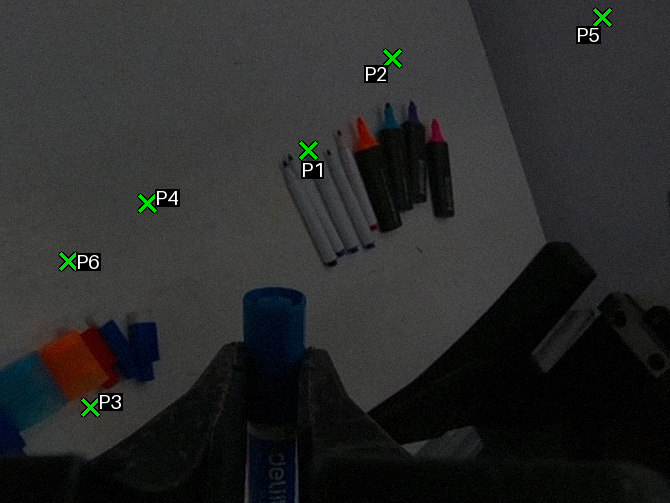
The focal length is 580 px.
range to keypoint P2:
58.2 centimeters
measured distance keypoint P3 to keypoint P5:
68.0 centimeters
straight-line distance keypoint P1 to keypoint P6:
21.9 centimeters
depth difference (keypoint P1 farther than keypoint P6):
16.0 centimeters
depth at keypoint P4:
34.8 centimeters
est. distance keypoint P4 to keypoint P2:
32.8 centimeters
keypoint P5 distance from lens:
69.2 centimeters
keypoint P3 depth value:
29.6 centimeters
